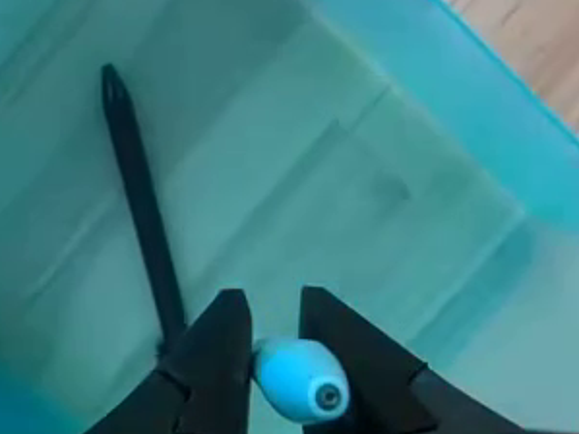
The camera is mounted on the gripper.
Operator: Please report how much more distance separates the camera from the point at (481, 161) than from the point at (93, 169). Use mm.
Robot: I'd say 38 millimeters.
Operator: Please report how much more distance separates the camera from the point at (411, 281) than from the point at (241, 372). Use mm.
Robot: I'd say 183 millimeters.
Operator: Give me the range from the camera to the dark pen @ (144, 216). Use mm.
Robot: I'd say 220 millimeters.
Operator: Could you estimate how far the point at (192, 68) is from the camera, in mm?
Robot: That's 217 millimeters.
